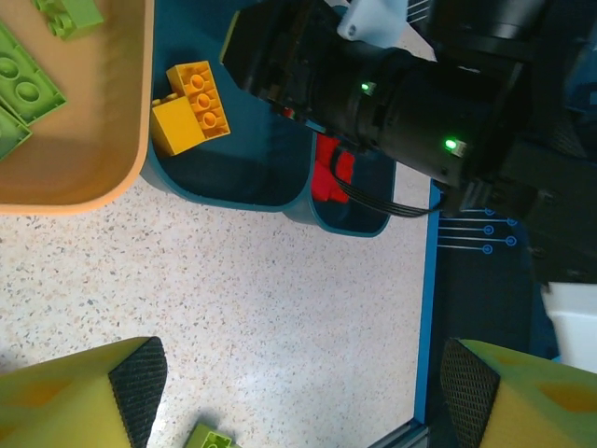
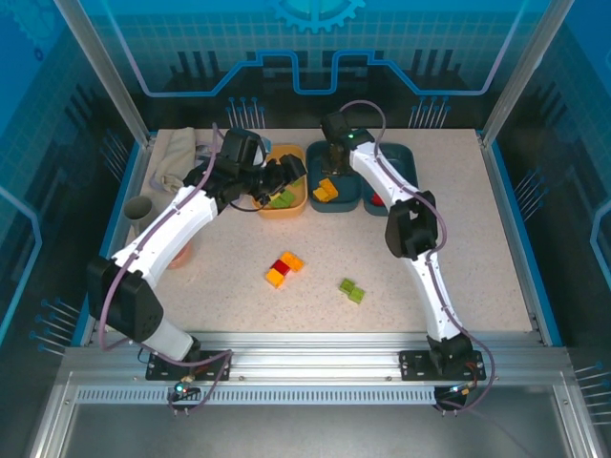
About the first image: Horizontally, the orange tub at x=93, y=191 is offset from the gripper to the left.
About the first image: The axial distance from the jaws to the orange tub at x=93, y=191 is 14 cm.
